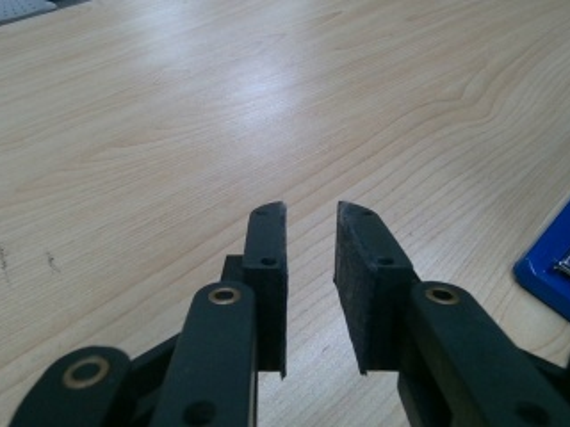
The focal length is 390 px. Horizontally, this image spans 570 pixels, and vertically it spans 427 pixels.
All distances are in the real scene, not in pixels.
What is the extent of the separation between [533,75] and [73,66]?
0.371 metres

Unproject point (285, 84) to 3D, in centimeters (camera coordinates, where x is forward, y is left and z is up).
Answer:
(29.8, 0.0, 10.0)

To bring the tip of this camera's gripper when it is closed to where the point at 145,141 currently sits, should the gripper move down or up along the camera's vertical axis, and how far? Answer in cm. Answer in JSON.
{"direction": "up", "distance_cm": 5.6}

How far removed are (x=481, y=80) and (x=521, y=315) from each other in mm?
199

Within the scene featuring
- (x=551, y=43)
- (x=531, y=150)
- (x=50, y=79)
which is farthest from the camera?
(x=551, y=43)

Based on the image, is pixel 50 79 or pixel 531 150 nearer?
pixel 531 150

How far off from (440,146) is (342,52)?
0.131 metres

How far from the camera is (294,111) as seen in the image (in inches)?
10.91

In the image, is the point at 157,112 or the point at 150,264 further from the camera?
the point at 157,112

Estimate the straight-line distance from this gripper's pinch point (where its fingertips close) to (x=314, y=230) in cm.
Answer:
9.7

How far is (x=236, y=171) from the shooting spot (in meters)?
0.238

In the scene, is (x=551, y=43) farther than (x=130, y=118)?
Yes

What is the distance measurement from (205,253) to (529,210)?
0.182 m

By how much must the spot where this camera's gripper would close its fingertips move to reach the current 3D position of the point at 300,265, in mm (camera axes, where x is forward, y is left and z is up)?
(83, -2, -19)

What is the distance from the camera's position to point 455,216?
0.218m

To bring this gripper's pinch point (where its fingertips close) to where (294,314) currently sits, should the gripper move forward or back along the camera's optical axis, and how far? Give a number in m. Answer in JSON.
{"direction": "forward", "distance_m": 0.066}

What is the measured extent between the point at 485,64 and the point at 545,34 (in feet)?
0.283

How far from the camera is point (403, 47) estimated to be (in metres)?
0.336

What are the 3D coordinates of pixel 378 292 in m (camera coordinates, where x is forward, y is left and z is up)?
(0.075, -0.018, -0.015)

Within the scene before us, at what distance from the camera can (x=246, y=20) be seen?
36.7 centimetres

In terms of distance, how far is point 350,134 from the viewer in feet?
0.859

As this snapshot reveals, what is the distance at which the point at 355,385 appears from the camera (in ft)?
0.526

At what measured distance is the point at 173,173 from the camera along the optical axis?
0.774ft

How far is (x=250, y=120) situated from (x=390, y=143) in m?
0.097

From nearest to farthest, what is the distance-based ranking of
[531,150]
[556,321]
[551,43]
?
[556,321], [531,150], [551,43]

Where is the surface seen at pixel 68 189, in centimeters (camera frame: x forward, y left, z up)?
(22.6, 13.0, 1.4)

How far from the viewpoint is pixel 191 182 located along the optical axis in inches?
9.12
